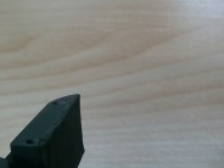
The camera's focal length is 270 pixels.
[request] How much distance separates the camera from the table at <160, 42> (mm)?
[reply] 157 mm.
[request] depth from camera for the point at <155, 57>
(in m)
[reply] 0.151 m, roughly.
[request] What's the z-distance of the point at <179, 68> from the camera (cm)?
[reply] Looks like 14.3 cm.
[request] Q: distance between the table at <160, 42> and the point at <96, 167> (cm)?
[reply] 8.1 cm
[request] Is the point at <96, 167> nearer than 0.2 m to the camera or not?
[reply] yes
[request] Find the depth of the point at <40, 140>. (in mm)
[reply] The camera is 71 mm from the point at <40, 140>.
